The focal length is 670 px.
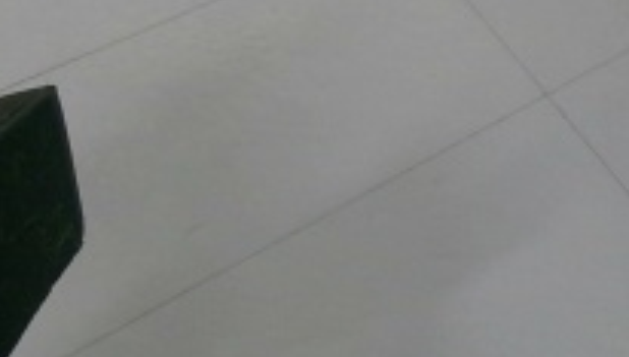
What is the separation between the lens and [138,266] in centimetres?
20.1

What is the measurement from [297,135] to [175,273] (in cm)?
5.9

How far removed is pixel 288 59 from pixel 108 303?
0.100m

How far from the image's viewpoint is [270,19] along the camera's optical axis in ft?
0.791

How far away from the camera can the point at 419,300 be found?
197 mm

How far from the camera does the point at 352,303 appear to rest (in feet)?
0.644

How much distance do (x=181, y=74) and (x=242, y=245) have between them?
0.067 m

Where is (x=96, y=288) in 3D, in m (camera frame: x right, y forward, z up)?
(-0.064, 0.198, -0.032)

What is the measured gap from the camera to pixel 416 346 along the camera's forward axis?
19.1 cm

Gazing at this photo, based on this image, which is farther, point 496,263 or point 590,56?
point 590,56

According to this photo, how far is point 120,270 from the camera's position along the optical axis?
0.201 metres

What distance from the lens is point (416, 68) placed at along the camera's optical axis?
0.232 meters

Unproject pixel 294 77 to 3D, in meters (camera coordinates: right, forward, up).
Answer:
(-0.007, 0.231, 0.035)

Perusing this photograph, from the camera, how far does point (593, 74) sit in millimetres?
231

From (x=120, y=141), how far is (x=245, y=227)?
5.1 centimetres

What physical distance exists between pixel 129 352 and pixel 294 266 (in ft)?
0.172

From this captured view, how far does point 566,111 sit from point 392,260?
0.272ft

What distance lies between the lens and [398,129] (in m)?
0.222

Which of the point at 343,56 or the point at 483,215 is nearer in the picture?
the point at 483,215

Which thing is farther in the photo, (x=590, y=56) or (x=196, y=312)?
(x=590, y=56)

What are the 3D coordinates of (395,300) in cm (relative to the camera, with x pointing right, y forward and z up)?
(2.4, 19.7, -3.6)
